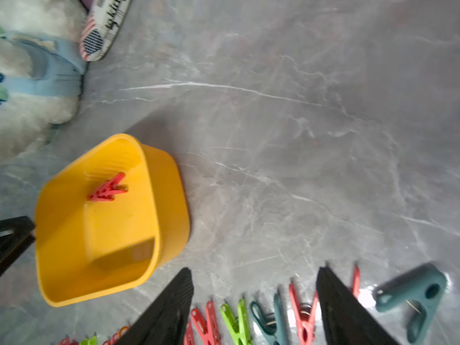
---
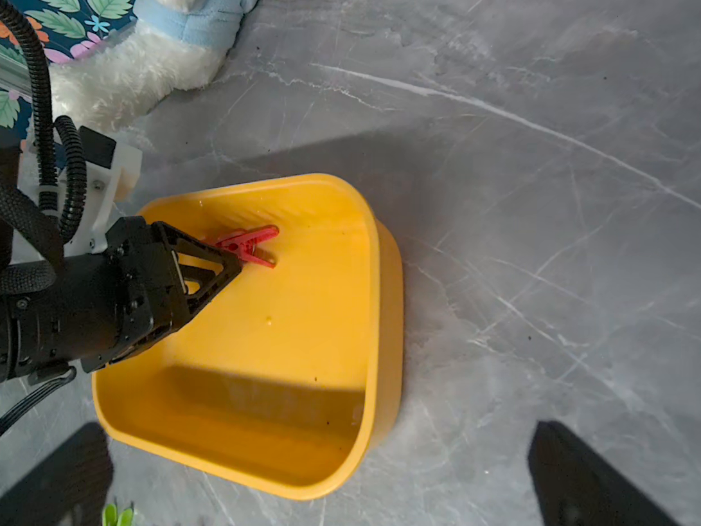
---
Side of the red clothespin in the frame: left.
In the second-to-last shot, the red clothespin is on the right.
